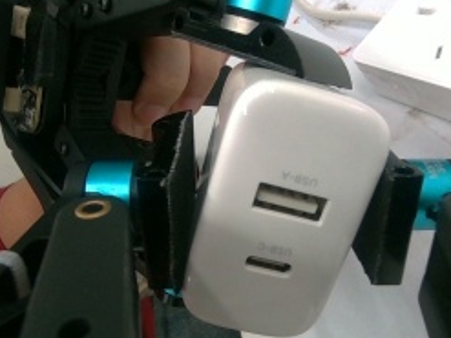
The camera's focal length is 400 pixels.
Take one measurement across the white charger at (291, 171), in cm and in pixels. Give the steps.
Real span ≈ 5.6 cm
Endpoints: (246, 329), (316, 85)
Apparent span = sqrt((316 - 246)^2 + (329 - 85)^2) = 254 px
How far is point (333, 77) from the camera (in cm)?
9.8
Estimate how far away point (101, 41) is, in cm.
14.1
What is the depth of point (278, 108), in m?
0.08
